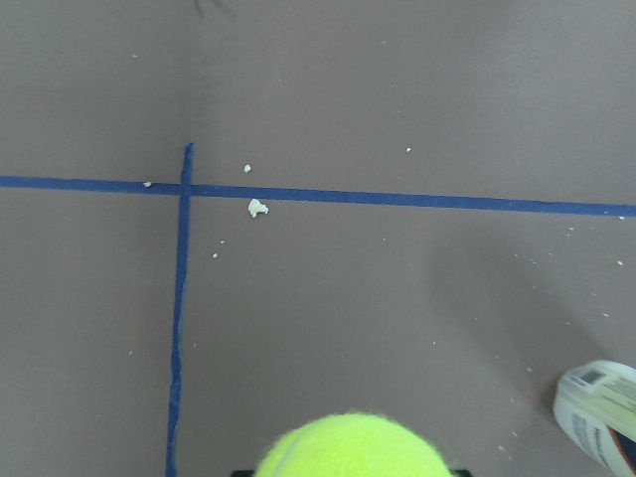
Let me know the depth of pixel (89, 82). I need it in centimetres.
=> around 39.5 centimetres
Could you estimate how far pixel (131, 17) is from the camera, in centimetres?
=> around 39.4 centimetres
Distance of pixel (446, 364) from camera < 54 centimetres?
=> yes
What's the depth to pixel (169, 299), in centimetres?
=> around 38.8 centimetres
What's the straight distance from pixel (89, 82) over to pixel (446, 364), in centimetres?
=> around 38.5 centimetres
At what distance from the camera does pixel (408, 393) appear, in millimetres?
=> around 384 millimetres
